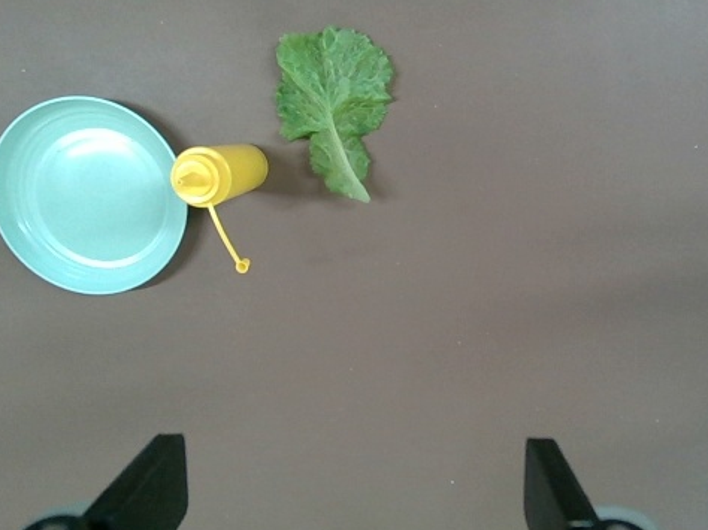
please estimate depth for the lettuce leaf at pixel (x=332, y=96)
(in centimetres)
55.2 centimetres.
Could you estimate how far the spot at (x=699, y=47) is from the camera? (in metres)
0.529 metres.
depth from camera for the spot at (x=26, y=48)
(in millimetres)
584 millimetres.
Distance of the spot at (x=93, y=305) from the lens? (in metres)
0.645 metres.
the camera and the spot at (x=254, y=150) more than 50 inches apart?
No.
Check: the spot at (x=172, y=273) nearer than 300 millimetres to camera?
No.
